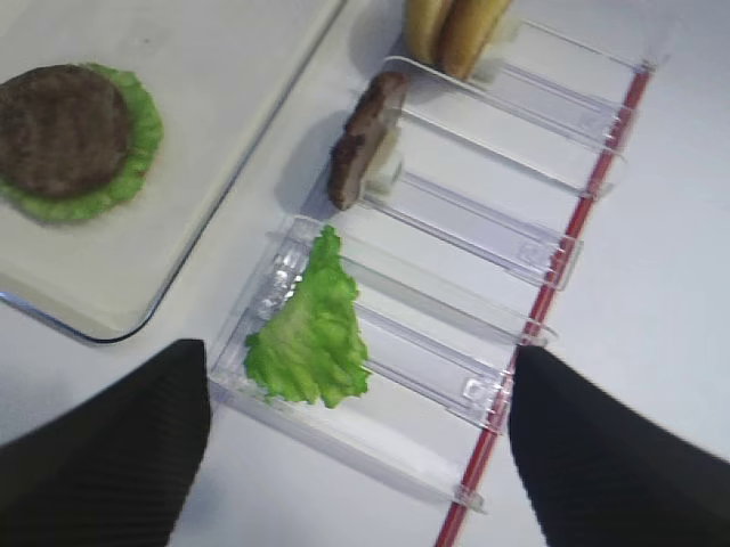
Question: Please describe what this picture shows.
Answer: The picture shows a brown patty on lettuce on a white tray, beside a clear rack holding another patty, a piece of lettuce and what appear to be buns, with two dark gripper fingers at the lower edge.

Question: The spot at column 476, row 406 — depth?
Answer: The distance between the lens and the spot at column 476, row 406 is 35.9 centimetres.

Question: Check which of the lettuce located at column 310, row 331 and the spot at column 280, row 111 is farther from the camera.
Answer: Between the lettuce located at column 310, row 331 and the spot at column 280, row 111, the more distant from the lens is the spot at column 280, row 111.

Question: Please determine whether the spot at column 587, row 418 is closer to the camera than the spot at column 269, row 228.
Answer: Yep

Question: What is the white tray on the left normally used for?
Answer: Holding or serving food

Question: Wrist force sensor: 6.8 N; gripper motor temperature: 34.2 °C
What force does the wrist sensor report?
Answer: The wrist sensor reports a force of 6.8 N.

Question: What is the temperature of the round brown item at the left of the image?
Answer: Its temperature cannot be determined from the photo.

